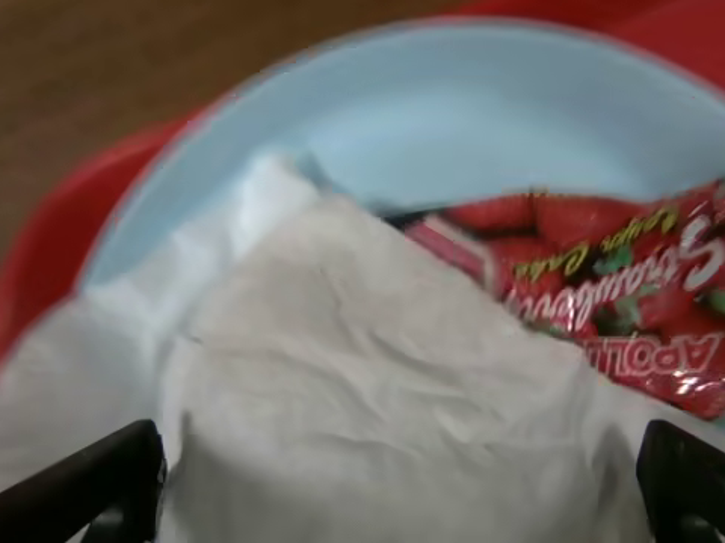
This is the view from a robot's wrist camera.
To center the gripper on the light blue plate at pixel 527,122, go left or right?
Should be right.
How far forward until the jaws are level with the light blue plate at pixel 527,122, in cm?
6.2 centimetres in the pointing direction.
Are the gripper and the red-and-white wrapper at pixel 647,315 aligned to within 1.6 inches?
nope
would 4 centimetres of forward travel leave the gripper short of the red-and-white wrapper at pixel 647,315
nope
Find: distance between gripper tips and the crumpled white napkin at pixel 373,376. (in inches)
0.6 inches, roughly.
